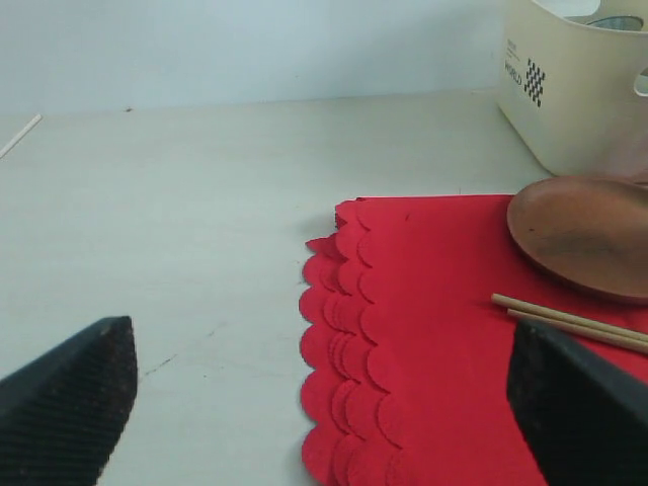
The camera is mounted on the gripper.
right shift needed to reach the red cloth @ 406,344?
Yes

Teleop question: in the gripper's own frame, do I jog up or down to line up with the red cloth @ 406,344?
It's down in the gripper's frame.

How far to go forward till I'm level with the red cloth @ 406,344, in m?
0.152m more.

